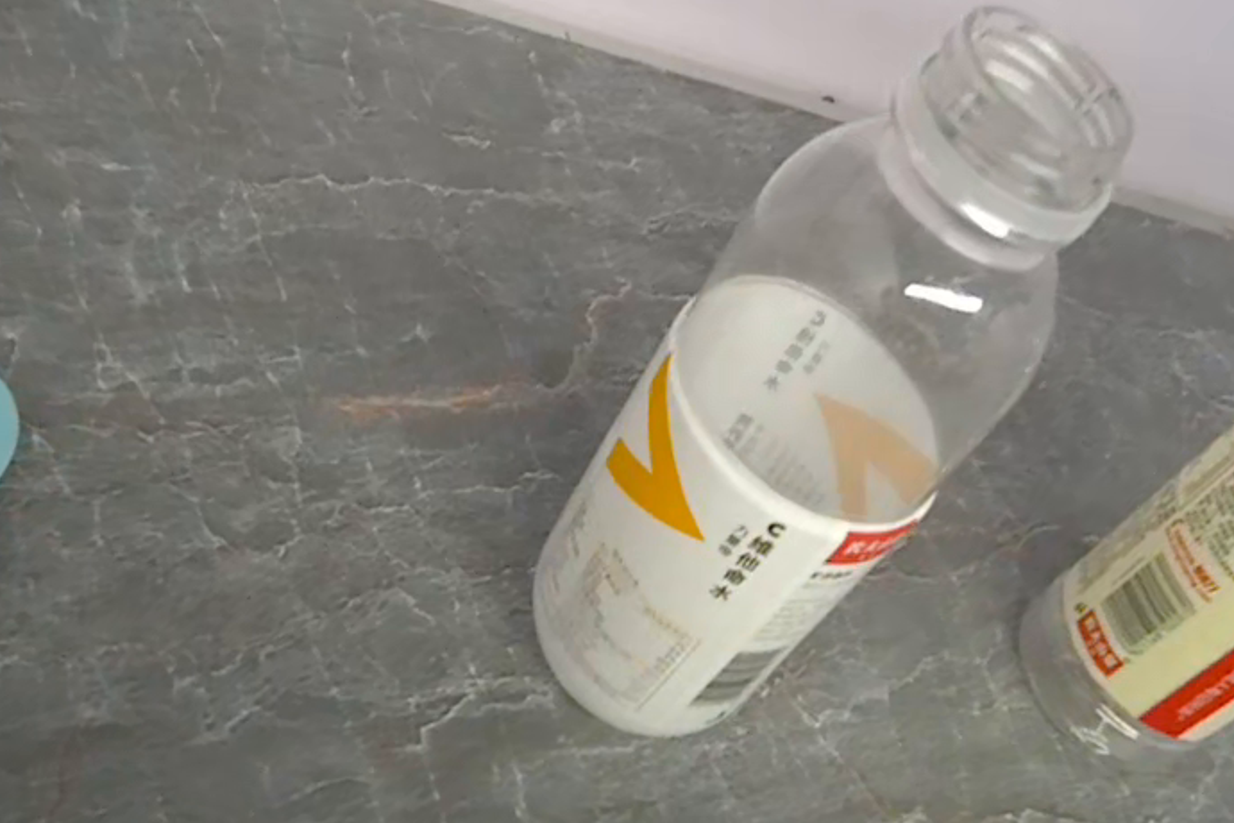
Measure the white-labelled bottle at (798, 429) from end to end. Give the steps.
True size ≈ 17.7 cm
Opposite edges: (605, 719), (1060, 40)
Size in the image = √((1060 − 605)² + (719 − 40)²) = 817 px
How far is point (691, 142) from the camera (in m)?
0.48
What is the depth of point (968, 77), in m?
0.20
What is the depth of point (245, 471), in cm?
31.8
